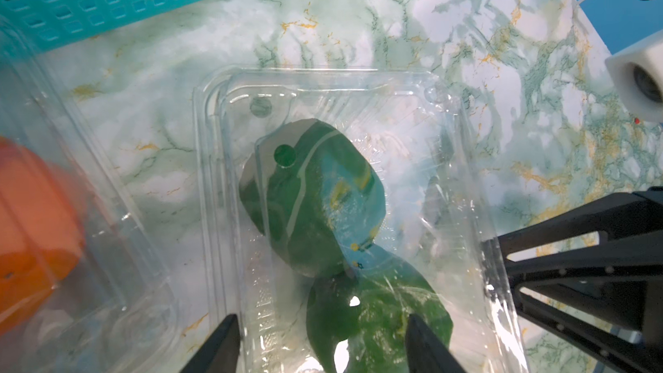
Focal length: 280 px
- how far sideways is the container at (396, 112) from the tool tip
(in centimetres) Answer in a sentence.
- The sideways correction needed to align the end effector with the container at (396, 112) is 6.1 centimetres right.
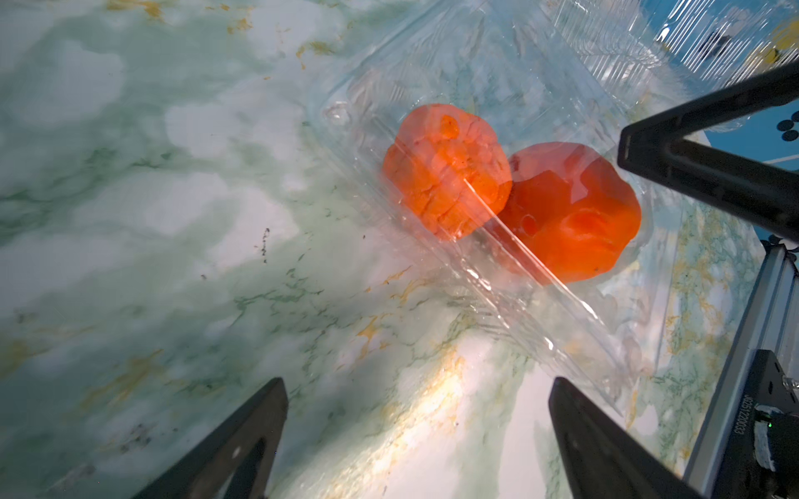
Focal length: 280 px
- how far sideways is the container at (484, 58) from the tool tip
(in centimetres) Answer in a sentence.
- The sideways correction needed to align the end effector with the container at (484, 58) is 5.8 centimetres right.
